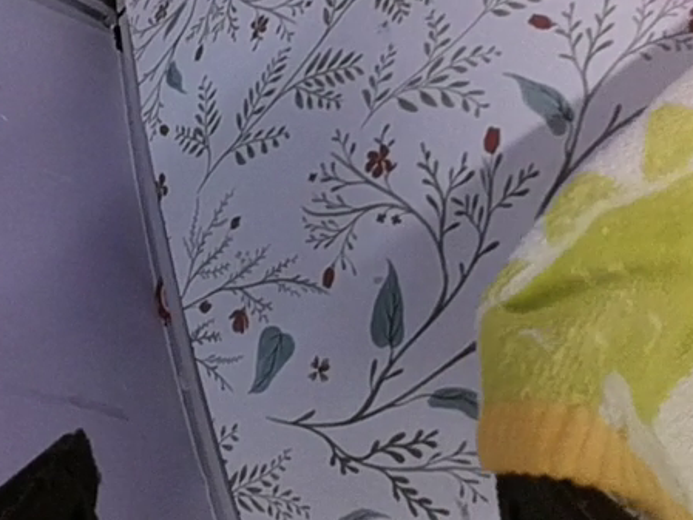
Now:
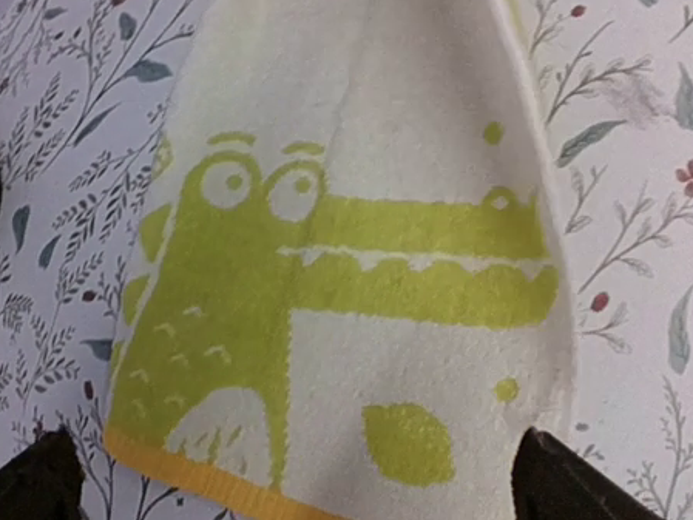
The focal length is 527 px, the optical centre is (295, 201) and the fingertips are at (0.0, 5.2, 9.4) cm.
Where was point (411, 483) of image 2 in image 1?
out of view
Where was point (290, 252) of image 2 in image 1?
out of view
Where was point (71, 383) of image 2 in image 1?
[466, 119]
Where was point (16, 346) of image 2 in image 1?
[387, 37]
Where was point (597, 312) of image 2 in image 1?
out of view
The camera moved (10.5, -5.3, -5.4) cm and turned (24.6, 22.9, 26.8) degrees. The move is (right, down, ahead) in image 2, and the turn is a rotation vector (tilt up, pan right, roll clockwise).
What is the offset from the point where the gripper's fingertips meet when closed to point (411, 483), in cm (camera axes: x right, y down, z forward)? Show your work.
In image 1: out of view, so can't triangulate
Estimated depth ≈ 17.0 cm
Right of the camera ≈ 4.2 cm
Down from the camera ≈ 10.3 cm
Offset = (right, down, depth) - fingertips = (4.2, 10.3, 17.0) - (0.0, 5.2, 9.4) = (4.2, 5.1, 7.6) cm
Between the fingers? no
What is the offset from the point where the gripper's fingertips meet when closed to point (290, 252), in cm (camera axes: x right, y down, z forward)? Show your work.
In image 1: out of view, so can't triangulate
Estimated depth ≈ 22.1 cm
Right of the camera = (x - centre x) · depth / focal length = (290 - 295) · 22.1 / 527 = -0.2 cm
Down from the camera = (y - centre y) · depth / focal length = (252 - 201) · 22.1 / 527 = 2.1 cm
Offset = (right, down, depth) - fingertips = (-0.2, 2.1, 22.1) - (0.0, 5.2, 9.4) = (-0.2, -3.1, 12.7) cm
Between the fingers? no
